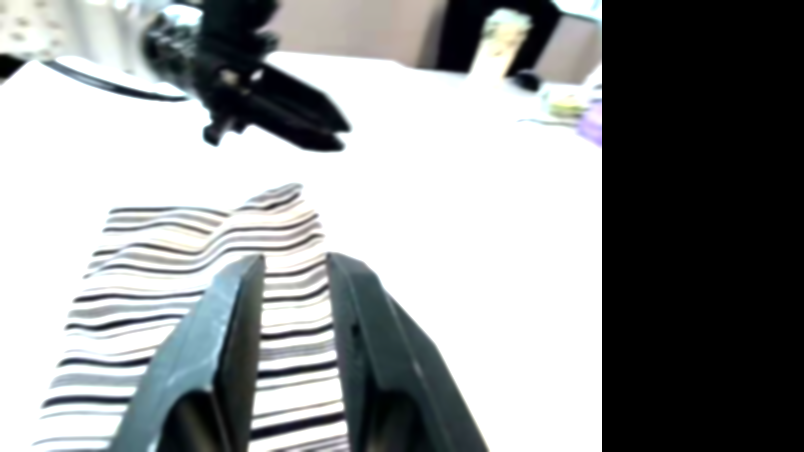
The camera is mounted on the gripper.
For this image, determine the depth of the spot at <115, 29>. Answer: Roughly 0.215 m.
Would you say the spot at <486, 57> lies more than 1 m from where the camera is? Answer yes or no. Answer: no
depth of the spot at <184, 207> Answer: Close to 0.249 m.
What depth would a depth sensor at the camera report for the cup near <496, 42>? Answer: Looks like 0.649 m.
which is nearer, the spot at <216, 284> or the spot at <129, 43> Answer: The spot at <216, 284> is nearer.
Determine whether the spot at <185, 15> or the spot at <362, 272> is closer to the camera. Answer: The spot at <362, 272> is closer.
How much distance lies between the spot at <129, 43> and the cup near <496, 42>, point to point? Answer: 0.784 m
